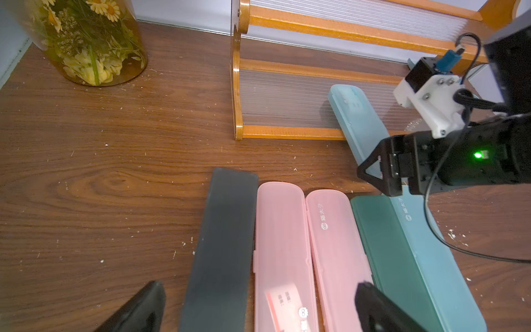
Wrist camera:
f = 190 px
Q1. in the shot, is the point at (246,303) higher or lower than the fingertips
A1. Lower

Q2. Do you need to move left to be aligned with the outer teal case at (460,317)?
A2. No

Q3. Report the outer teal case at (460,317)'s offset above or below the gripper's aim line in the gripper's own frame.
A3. Down by 183 millimeters

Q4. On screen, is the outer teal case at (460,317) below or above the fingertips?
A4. Below

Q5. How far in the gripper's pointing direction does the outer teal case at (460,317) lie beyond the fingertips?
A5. 83 millimeters

